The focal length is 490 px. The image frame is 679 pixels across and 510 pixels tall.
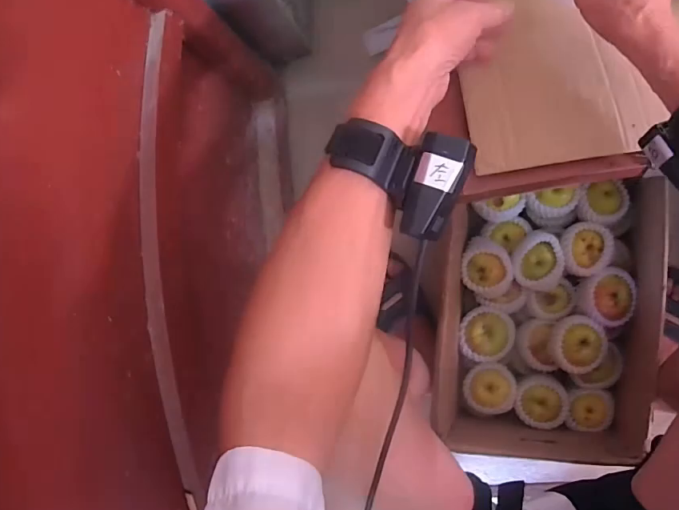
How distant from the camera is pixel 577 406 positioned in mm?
625

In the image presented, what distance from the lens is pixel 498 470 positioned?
2.410ft

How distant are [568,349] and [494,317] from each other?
12.2 cm

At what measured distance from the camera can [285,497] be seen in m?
0.238

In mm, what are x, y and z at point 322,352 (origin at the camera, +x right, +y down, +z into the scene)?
(-11, 55, 279)

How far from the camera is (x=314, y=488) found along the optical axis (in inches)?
10.25

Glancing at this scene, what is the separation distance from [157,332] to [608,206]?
0.586 m

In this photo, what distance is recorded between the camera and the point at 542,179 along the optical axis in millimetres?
406

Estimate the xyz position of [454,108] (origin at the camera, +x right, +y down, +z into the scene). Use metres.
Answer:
(0.099, -0.133, 0.422)

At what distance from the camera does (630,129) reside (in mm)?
364

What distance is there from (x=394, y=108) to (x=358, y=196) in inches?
2.53

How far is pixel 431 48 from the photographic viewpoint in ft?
1.035

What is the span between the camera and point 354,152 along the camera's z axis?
1.001 feet

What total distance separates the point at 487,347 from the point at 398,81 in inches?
18.46

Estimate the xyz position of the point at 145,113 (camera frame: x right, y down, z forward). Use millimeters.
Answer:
(-248, -168, 556)

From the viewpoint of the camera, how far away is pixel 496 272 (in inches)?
24.95

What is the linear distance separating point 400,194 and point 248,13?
0.641 metres

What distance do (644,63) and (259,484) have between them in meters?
0.360
